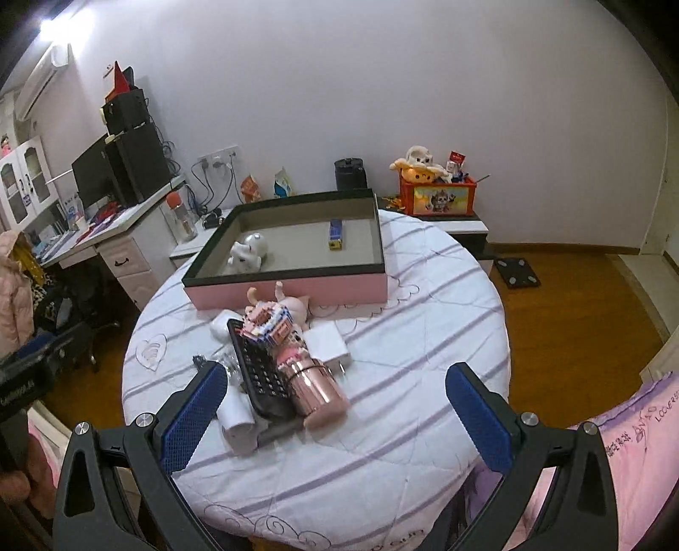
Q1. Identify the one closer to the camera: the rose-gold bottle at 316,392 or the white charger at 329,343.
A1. The rose-gold bottle

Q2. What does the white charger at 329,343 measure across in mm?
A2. 37 millimetres

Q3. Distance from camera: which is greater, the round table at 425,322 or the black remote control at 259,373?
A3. The round table

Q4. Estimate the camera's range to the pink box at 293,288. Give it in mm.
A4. 318 millimetres

